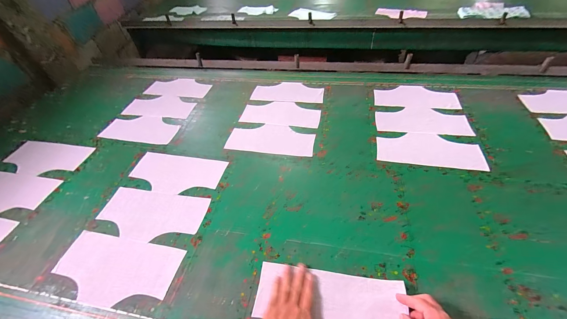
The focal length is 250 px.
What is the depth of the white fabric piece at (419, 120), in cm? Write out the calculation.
Endpoints: (374, 117), (468, 122)
Physical size ≈ 33.8 cm
Size in the image = √((468 - 374)² + (122 - 117)²) = 94 px
Depth = focal length × physical size / size in the image = 250 × 33.8 / 94 = 89.9 cm
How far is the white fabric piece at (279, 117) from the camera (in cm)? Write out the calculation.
Endpoints: (243, 110), (320, 117)
Physical size ≈ 30.5 cm
Size in the image = √((320 - 243)² + (117 - 110)²) = 77 px
Depth = focal length × physical size / size in the image = 250 × 30.5 / 77 = 99.0 cm
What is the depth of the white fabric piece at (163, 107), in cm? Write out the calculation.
Endpoints: (128, 104), (193, 109)
Physical size ≈ 27.3 cm
Size in the image = √((193 - 128)² + (109 - 104)²) = 65 px
Depth = focal length × physical size / size in the image = 250 × 27.3 / 65 = 105.0 cm
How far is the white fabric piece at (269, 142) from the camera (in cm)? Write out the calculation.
Endpoints: (229, 136), (313, 144)
Physical size ≈ 30.0 cm
Size in the image = √((313 - 229)² + (144 - 136)²) = 84 px
Depth = focal length × physical size / size in the image = 250 × 30.0 / 84 = 89.3 cm
